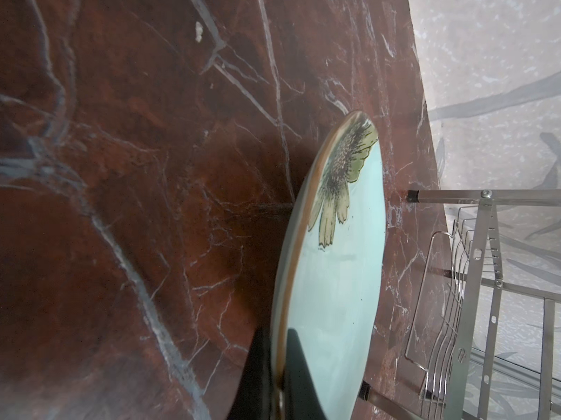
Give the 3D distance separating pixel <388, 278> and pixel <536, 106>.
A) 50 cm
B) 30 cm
B) 30 cm
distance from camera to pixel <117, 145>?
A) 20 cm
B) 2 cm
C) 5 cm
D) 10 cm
D) 10 cm
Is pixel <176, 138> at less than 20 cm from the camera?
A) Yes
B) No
A) Yes
